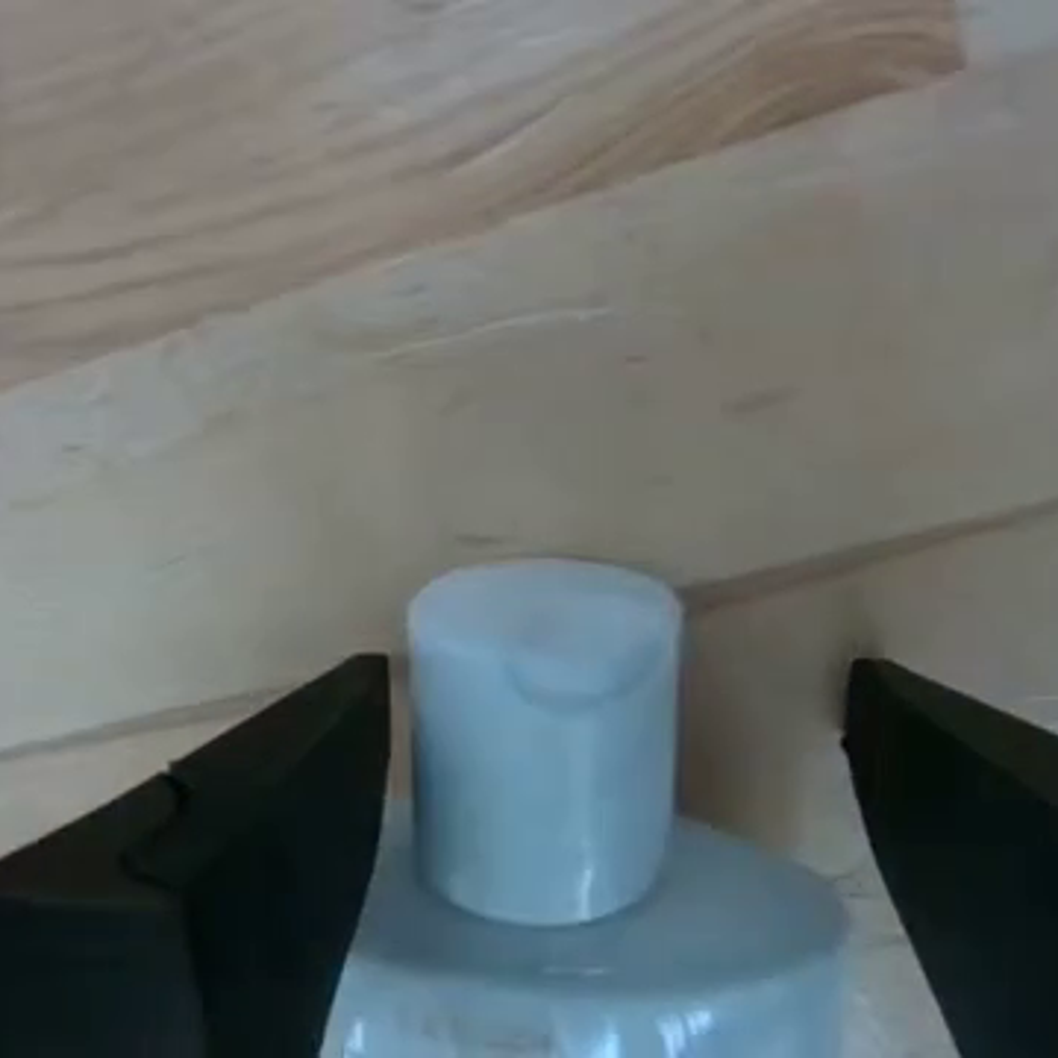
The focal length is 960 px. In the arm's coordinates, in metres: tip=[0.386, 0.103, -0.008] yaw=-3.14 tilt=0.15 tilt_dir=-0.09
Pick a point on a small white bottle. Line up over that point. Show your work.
Small white bottle: pixel (580, 930)
Going straight down, the gripper lands at: (624, 698)
Offset right in the image ~ -0.002 m
Offset up in the image ~ -0.014 m
Image right, in the arm's axes = (cos(yaw), sin(yaw)) = (cos(-3.14), sin(-3.14)) = (-1.000, -0.002)
Image up, in the arm's axes = (-sin(yaw), cos(yaw)) = (0.002, -1.000)
Move = offset right * image right + offset up * image up = -0.002 * (-1.000, -0.002) + (-0.014) * (0.002, -1.000) = (0.002, 0.014) m
New position = tip + move = (0.386, 0.103) + (0.002, 0.014) = (0.388, 0.117) m
Distance to move = sqrt(0.002**2 + 0.014**2) = 0.014 m
Lined up already (within 0.02 m)? 0.014 < 0.02, so yes
